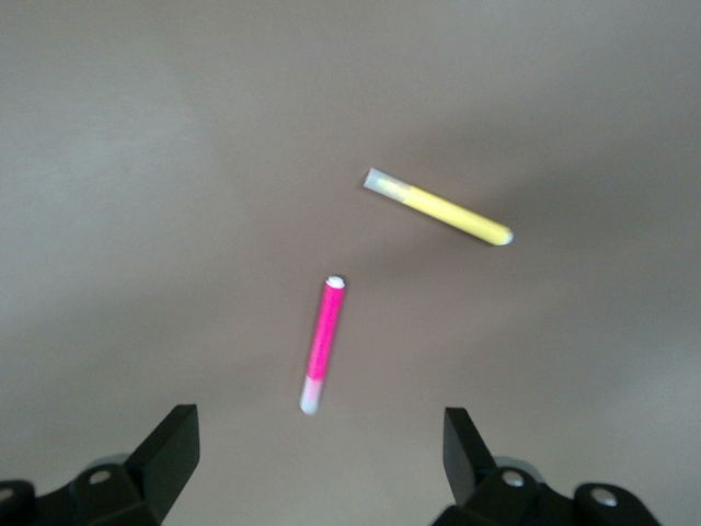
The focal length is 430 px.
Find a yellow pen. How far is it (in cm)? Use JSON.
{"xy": [497, 235], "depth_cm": 35.0}
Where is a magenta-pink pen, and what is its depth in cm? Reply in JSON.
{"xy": [334, 285], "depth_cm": 35.8}
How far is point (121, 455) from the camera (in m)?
0.395
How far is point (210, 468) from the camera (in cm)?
41.5
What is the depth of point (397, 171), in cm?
33.9
